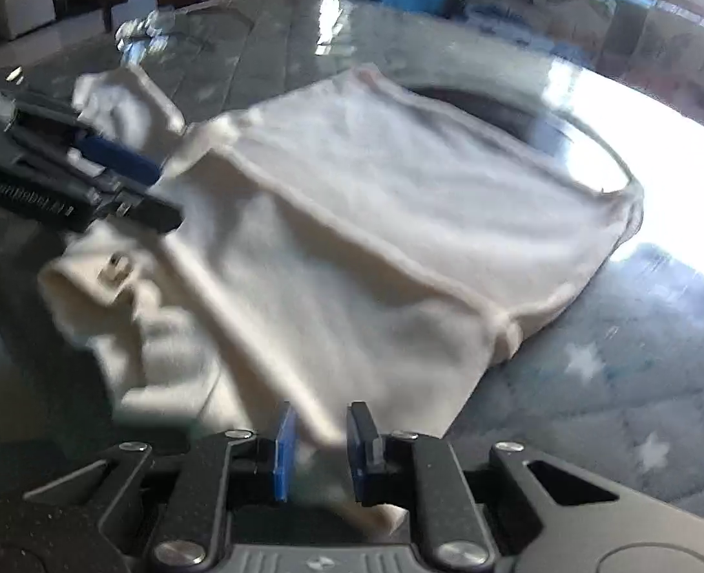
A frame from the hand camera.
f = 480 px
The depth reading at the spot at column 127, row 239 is 9.6 in.
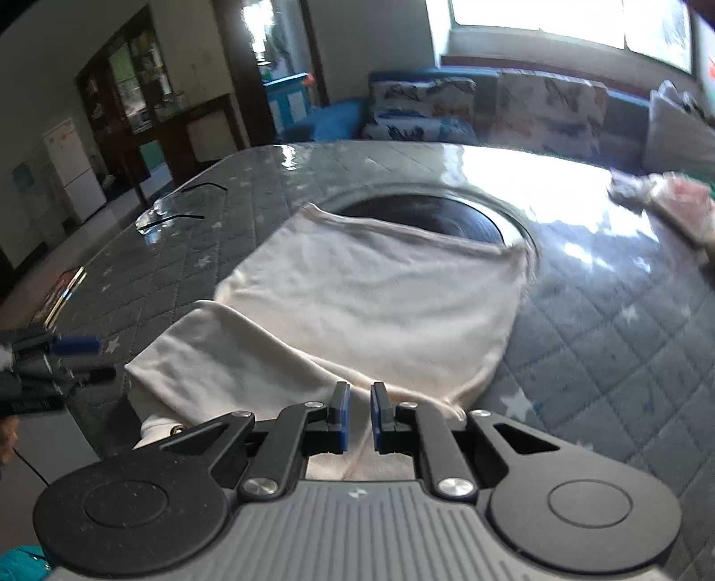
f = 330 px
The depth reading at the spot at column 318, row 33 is 62.9 in.
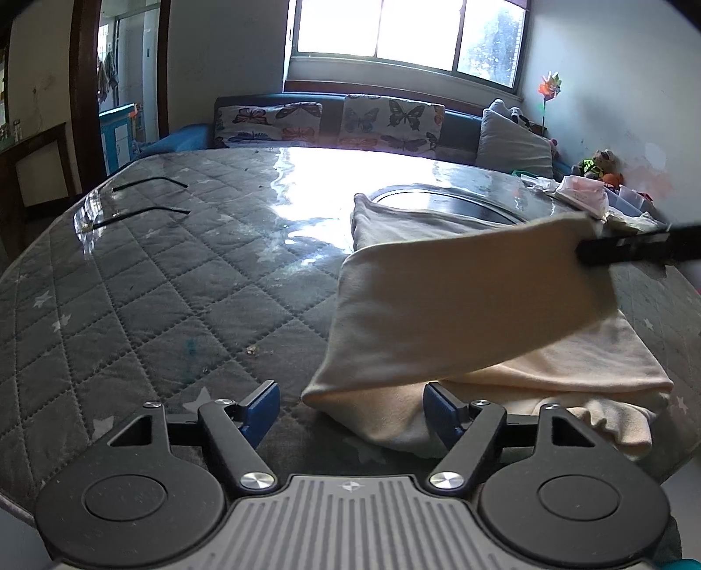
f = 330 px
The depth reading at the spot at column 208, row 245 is 11.4 in.
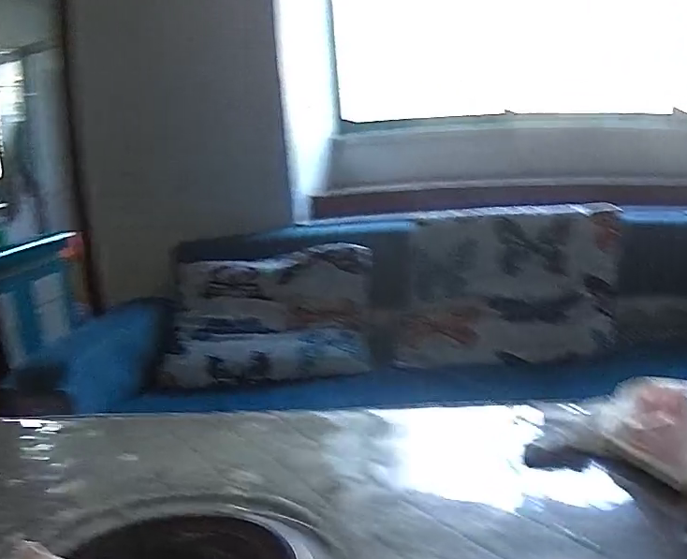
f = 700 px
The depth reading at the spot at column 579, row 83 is 104.5 in.
